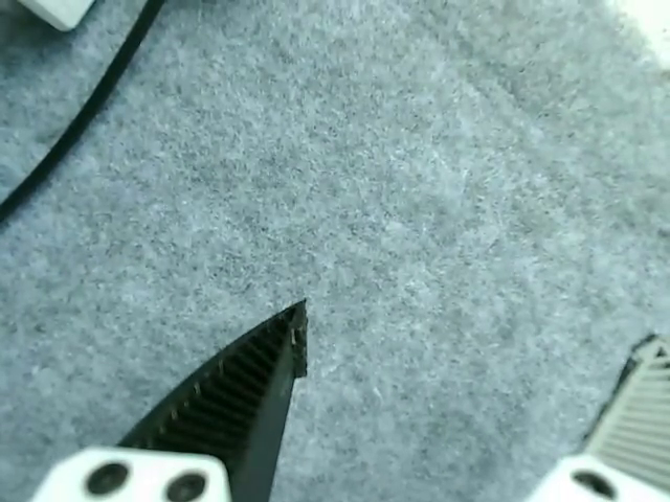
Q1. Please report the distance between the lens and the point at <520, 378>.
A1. Its depth is about 5.4 inches.

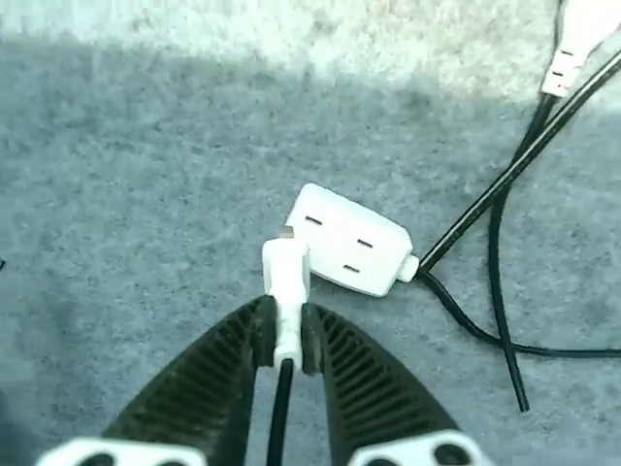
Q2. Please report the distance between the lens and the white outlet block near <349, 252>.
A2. Its depth is about 6.7 inches.

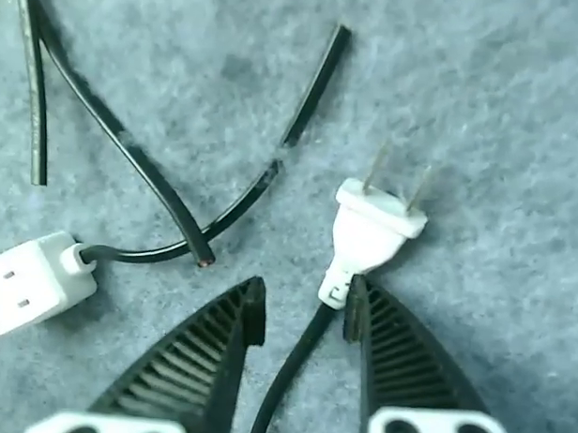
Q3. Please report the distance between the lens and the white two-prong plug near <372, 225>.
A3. Its depth is about 4.5 inches.

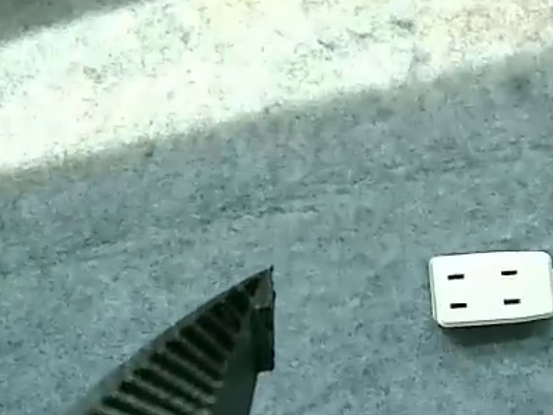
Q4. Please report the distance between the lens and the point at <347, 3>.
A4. Its depth is about 11.3 inches.

